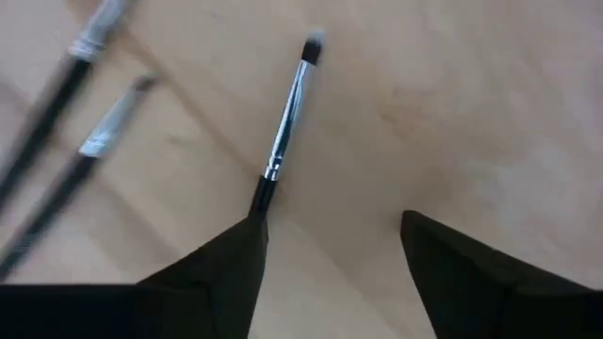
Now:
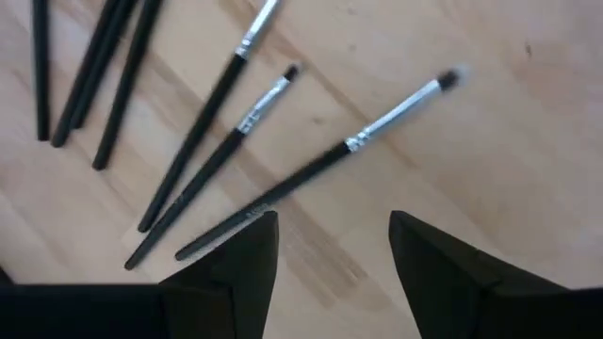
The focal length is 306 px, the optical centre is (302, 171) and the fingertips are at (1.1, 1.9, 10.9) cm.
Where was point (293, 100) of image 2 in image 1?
[150, 117]
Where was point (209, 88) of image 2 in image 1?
[39, 90]
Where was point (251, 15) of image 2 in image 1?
[93, 5]
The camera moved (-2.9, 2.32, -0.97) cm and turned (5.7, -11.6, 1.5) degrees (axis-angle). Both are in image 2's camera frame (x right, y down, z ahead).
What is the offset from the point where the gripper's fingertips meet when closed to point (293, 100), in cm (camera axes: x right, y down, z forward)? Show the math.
Match in image 1: (150, 117)
Lens distortion: small
Corrected for the turn = (150, 117) rotated by (-5.7, 11.6, -1.5) degrees = (221, 154)
Parallax in x = 221 - 293 = -72 px
Pixels from centre = 221 - 302 = -81 px
Depth = (focal length * move right - pixels from centre * move ahead) / parallax = (306 * (-2.9) - (-81) * (-0.97)) / (-72) = (-887.4 - 78.57) / (-72) = -965.97 / (-72) = 13.4 cm
Right of the camera = (x - centre x) * depth / focal length = (293 - 302) * 13.4 / 306 = -0.4 cm
Down from the camera = (y - centre y) * depth / focal length = (100 - 171) * 13.4 / 306 = -3.1 cm
From the fingertips = (right, down, depth) - fingertips = (-0.4, -3.1, 13.4) - (1.1, 1.9, 10.9) = (-1.5, -5.0, 2.5) cm
If I closed now, would that point be between the fingertips? no
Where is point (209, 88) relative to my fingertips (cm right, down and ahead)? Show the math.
Match in image 1: (39, 90)
Lens distortion: small
Corrected for the turn = (39, 90) rotated by (-5.7, 11.6, -1.5) degrees = (134, 135)
Parallax in x = 134 - 209 = -75 px
Pixels from centre = 134 - 302 = -168 px
Depth = (focal length * move right - pixels from centre * move ahead) / parallax = (306 * (-2.9) - (-168) * (-0.97)) / (-75) = (-887.4 - 162.96) / (-75) = -1050.36 / (-75) = 14.0 cm
Right of the camera = (x - centre x) * depth / focal length = (209 - 302) * 14.0 / 306 = -4.3 cm
Down from the camera = (y - centre y) * depth / focal length = (88 - 171) * 14.0 / 306 = -3.8 cm
From the fingertips = (right, down, depth) - fingertips = (-4.3, -3.8, 14.0) - (1.1, 1.9, 10.9) = (-5.4, -5.7, 3.1) cm
If I closed now, would that point be between the fingertips? no
